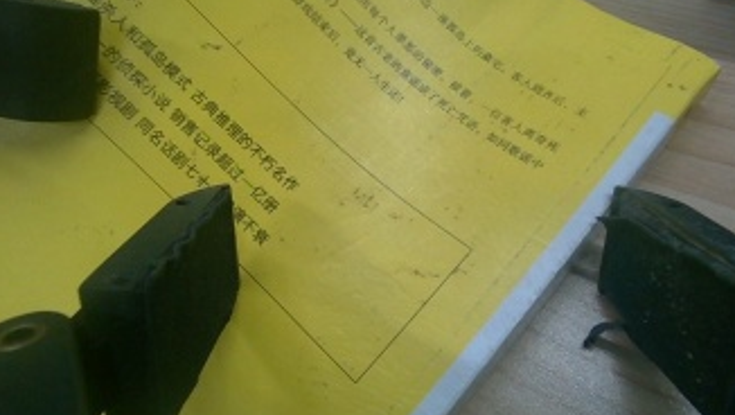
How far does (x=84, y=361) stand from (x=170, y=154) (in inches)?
2.09

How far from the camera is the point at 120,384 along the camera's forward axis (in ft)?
0.206

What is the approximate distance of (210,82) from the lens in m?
0.122

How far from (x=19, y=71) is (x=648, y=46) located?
137mm

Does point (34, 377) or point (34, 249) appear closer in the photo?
point (34, 377)

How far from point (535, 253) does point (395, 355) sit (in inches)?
1.35

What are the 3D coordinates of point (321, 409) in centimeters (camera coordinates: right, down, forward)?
(-0.7, 3.2, 7.9)

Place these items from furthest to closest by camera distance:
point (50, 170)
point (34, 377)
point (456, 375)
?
1. point (50, 170)
2. point (456, 375)
3. point (34, 377)

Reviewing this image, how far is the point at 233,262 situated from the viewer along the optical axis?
87mm

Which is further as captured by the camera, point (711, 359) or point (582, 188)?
point (582, 188)

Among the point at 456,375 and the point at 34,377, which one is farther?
the point at 456,375

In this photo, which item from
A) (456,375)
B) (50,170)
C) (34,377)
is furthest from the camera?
(50,170)

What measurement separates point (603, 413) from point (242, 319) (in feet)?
0.224

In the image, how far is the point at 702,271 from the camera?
0.064 metres

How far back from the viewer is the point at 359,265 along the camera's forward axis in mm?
89

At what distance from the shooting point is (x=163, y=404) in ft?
0.212

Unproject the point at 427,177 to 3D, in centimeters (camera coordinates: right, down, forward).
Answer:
(1.2, -0.6, 9.5)

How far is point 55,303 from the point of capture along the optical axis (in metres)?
0.094

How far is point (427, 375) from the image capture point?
0.258ft

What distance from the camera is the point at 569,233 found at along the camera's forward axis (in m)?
0.091

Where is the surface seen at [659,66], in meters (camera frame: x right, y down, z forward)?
(0.067, -0.032, 0.109)

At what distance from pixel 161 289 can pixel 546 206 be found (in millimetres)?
71

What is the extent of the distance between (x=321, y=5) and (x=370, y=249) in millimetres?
65
